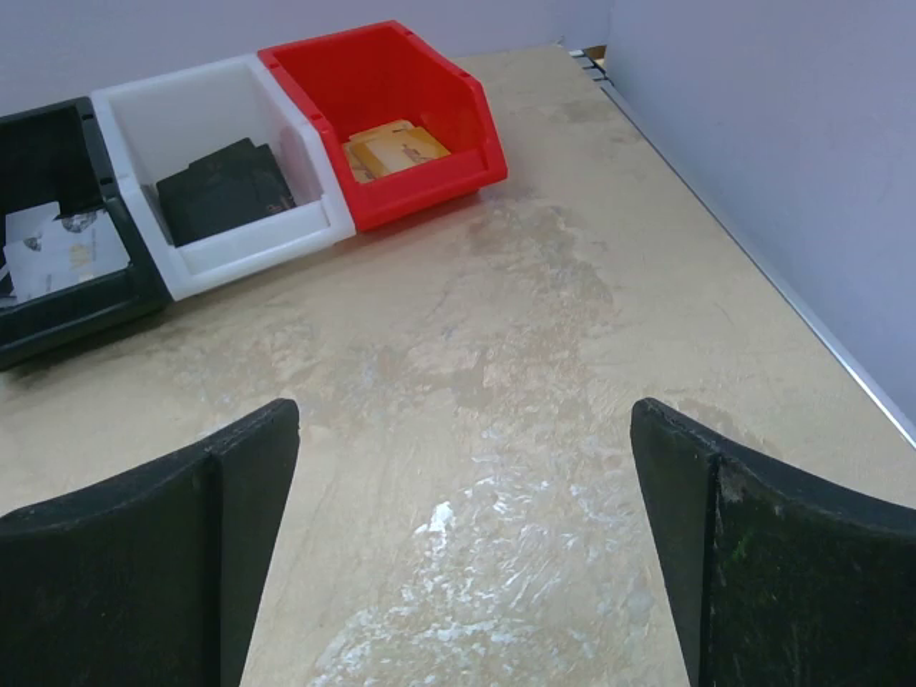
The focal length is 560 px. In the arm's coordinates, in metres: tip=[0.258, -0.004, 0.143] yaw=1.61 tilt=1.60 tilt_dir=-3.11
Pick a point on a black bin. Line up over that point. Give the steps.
Black bin: at (52, 146)
Where the gripper would land: (477, 583)
Error right in the image ≈ -0.299 m
Error up in the image ≈ 0.286 m
Image right, in the arm's axes = (cos(yaw), sin(yaw)) = (cos(1.61), sin(1.61)) = (-0.039, 0.999)
Image up, in the arm's axes = (-sin(yaw), cos(yaw)) = (-0.999, -0.039)
Move = error right × image right + error up × image up = -0.299 × (-0.039, 0.999) + 0.286 × (-0.999, -0.039) = (-0.274, -0.310) m
Goal = tip + move = (0.258, -0.004) + (-0.274, -0.310) = (-0.016, -0.314) m
Distance to move = √((-0.274)² + (-0.310)²) = 0.414 m
Lined up before the move (within 0.02 m)? 0.414 ≥ 0.02, so no
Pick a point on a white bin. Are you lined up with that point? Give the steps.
White bin: at (161, 122)
Where the gripper would land: (477, 583)
Error right in the image ≈ -0.234 m
Error up in the image ≈ 0.322 m
Image right, in the arm's axes = (cos(yaw), sin(yaw)) = (cos(1.61), sin(1.61)) = (-0.039, 0.999)
Image up, in the arm's axes = (-sin(yaw), cos(yaw)) = (-0.999, -0.039)
Move = error right × image right + error up × image up = -0.234 × (-0.039, 0.999) + 0.322 × (-0.999, -0.039) = (-0.313, -0.246) m
Goal = tip + move = (0.258, -0.004) + (-0.313, -0.246) = (-0.055, -0.250) m
Distance to move = √((-0.313)² + (-0.246)²) = 0.398 m
Lined up (within 0.02 m)? 0.398 ≥ 0.02, so no
